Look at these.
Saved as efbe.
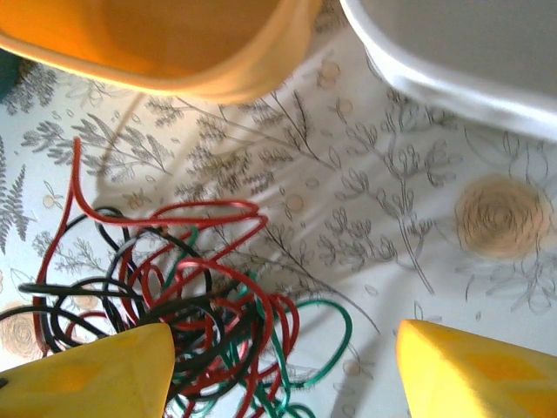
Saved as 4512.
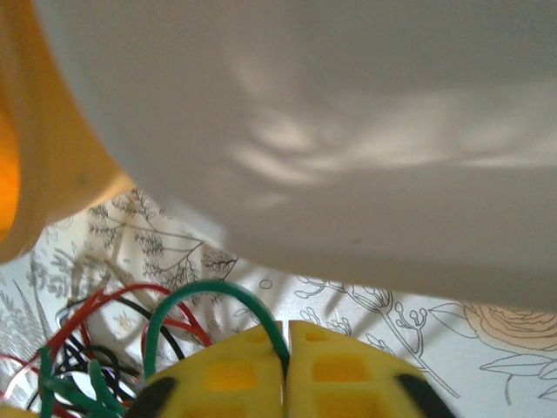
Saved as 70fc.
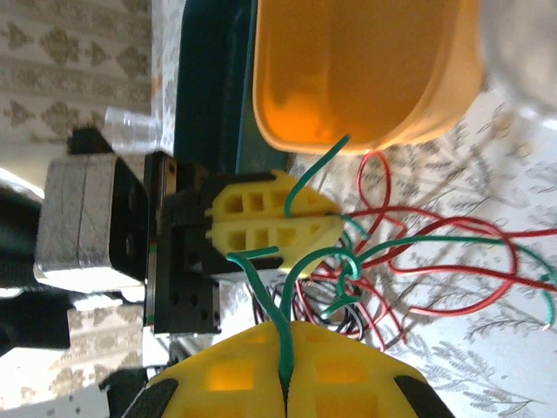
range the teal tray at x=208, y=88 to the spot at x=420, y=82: 27.6 cm
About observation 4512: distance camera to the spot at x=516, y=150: 8.9 cm
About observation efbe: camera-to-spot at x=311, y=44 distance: 17.3 cm
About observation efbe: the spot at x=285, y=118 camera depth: 17.8 cm
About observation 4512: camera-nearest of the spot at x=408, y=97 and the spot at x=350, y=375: the spot at x=350, y=375
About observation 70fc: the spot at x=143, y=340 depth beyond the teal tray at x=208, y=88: 38.0 cm
